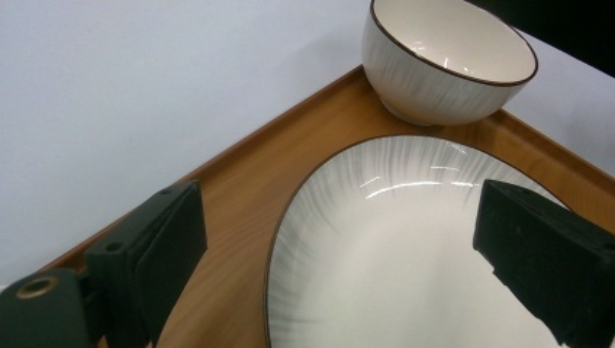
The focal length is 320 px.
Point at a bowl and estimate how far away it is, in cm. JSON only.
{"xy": [437, 80], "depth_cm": 17.6}
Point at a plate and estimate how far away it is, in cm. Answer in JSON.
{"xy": [392, 261], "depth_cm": 16.5}
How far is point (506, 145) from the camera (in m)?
0.247
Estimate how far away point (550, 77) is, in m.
0.326
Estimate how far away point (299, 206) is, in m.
0.141
